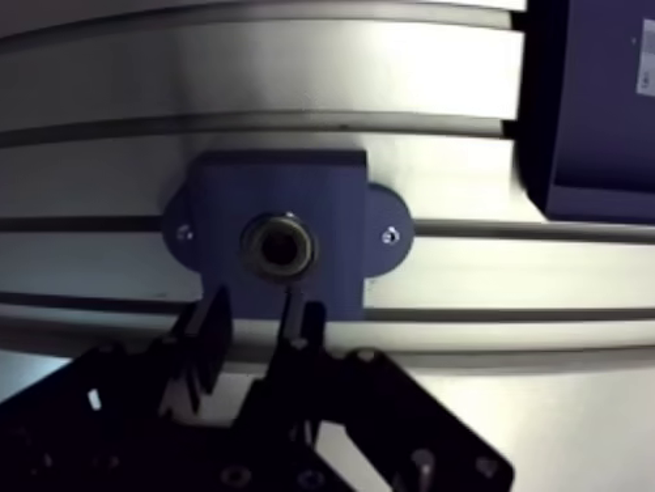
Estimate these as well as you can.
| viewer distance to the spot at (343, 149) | 21.7 cm |
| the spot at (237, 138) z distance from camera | 21.9 cm |
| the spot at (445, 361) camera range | 26.4 cm |
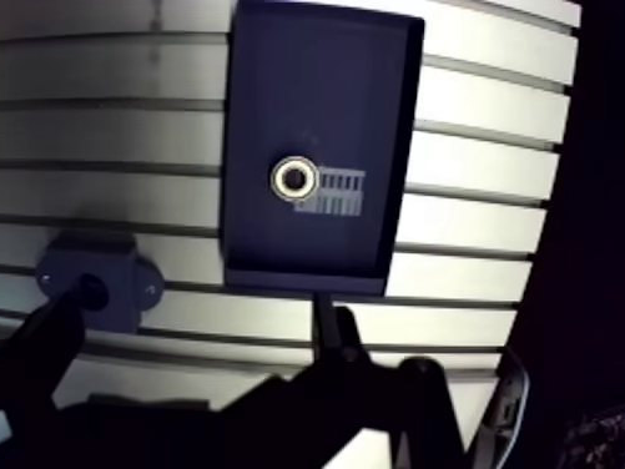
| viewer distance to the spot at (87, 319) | 36.6 cm |
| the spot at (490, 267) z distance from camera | 39.8 cm |
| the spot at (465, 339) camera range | 42.5 cm |
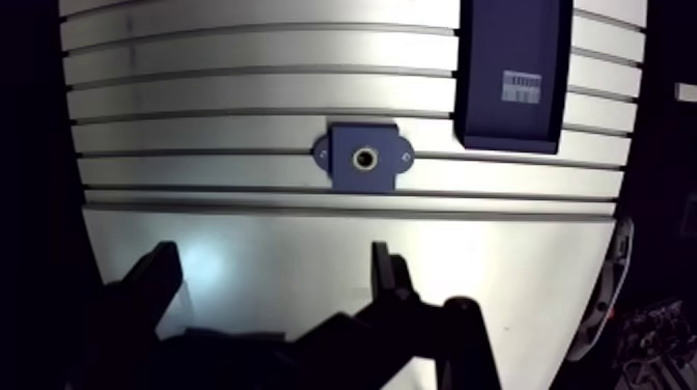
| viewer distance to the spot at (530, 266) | 51.9 cm |
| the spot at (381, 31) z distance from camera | 41.4 cm |
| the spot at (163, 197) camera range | 50.6 cm |
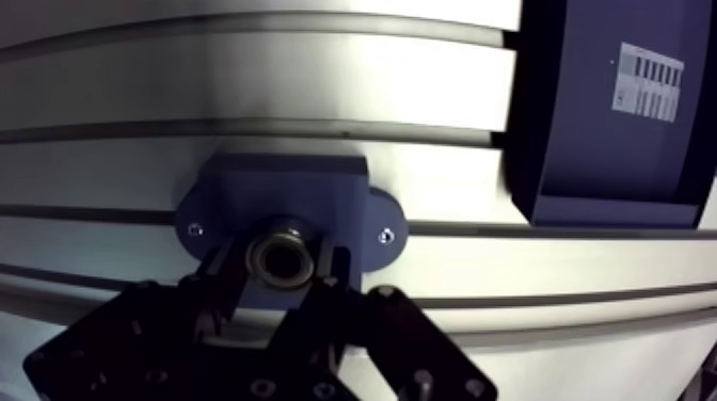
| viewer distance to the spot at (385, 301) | 12.3 cm |
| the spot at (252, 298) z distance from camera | 20.1 cm |
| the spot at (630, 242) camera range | 22.0 cm |
